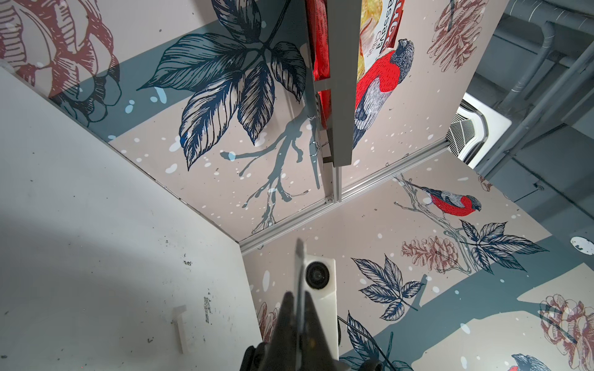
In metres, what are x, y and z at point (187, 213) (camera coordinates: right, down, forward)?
(-0.256, 0.073, 0.495)

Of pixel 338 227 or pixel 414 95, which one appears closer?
pixel 414 95

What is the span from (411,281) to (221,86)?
0.743 metres

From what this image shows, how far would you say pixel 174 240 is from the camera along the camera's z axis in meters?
0.400

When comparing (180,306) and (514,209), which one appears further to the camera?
(514,209)

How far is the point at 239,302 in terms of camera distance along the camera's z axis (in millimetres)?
564

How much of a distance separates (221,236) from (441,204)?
2.559ft

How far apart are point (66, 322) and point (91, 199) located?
134 millimetres

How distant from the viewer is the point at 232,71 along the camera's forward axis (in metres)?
0.384

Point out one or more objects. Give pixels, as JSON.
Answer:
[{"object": "thin shaft", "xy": [300, 282]}]

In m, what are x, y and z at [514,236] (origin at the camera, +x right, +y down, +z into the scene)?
(0.701, 0.169, 0.668)

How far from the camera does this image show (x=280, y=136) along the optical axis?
54.2cm

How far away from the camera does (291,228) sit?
0.841 m

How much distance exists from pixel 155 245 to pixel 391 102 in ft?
2.174

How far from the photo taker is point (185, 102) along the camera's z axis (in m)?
0.385

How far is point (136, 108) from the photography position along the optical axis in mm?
356

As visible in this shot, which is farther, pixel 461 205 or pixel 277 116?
pixel 461 205

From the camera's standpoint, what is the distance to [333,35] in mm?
234
